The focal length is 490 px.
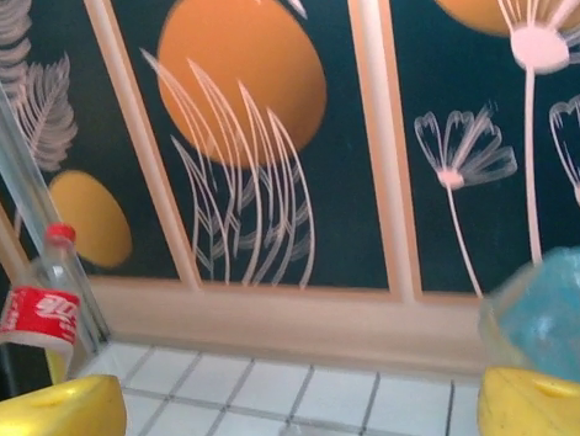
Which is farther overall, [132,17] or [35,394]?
[132,17]

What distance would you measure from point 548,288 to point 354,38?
1.095 feet

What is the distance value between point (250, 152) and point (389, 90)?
201 mm

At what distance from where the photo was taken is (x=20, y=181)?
0.799 m

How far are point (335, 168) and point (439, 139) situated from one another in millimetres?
130

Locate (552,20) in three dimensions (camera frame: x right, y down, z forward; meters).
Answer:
(0.246, -0.186, 0.453)

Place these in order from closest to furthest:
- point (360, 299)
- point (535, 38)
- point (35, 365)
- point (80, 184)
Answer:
point (35, 365) → point (535, 38) → point (360, 299) → point (80, 184)

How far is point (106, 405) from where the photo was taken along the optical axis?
0.282 ft

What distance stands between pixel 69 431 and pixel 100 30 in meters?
0.669

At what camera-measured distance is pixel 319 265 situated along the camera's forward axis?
2.256 ft

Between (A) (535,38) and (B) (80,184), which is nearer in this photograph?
(A) (535,38)

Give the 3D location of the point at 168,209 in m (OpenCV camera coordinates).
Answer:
(-0.187, -0.012, 0.747)

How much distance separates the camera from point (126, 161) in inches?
28.79

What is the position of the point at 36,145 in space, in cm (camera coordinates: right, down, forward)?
(-41.3, -11.7, 78.5)

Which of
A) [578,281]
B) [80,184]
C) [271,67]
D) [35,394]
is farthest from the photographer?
[80,184]

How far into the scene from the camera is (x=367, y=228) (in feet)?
2.074

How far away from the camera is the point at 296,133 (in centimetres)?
60.6

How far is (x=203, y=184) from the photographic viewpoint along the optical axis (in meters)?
0.696

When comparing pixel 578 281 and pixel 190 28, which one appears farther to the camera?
pixel 190 28

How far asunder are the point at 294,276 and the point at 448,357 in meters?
0.242

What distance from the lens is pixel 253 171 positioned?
2.154 feet

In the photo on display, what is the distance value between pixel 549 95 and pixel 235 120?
36.0cm

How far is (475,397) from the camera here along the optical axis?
0.616 metres
